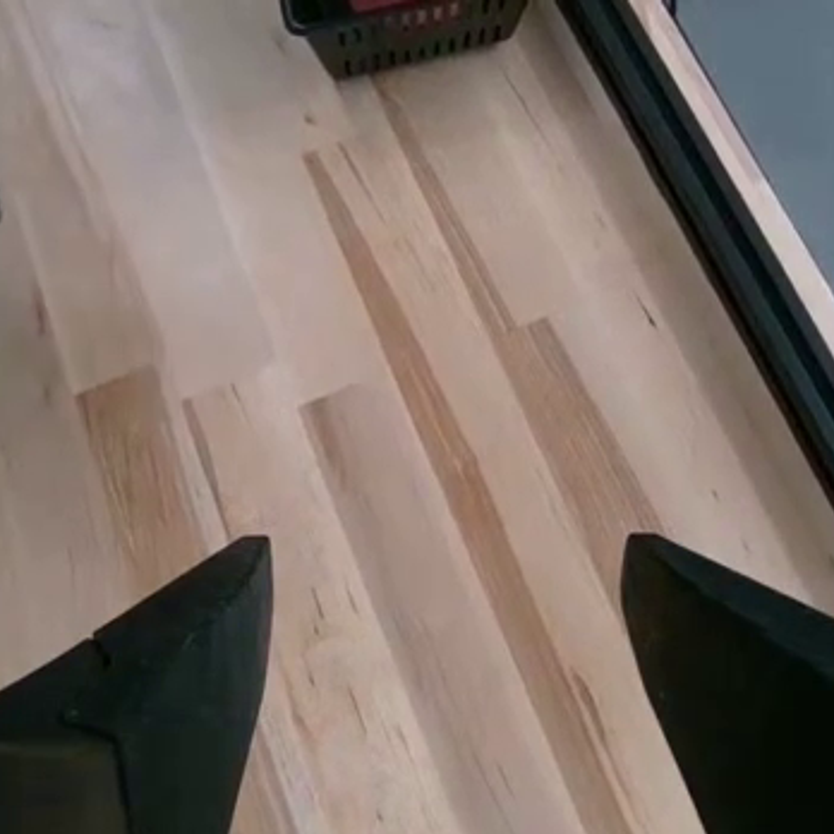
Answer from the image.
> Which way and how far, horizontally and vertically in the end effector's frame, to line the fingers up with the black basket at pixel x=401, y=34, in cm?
left by 0.3 centimetres, up by 10.0 centimetres
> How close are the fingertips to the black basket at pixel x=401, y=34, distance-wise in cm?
29.8 centimetres
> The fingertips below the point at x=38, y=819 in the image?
no
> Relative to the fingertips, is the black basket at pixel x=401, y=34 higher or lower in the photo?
higher
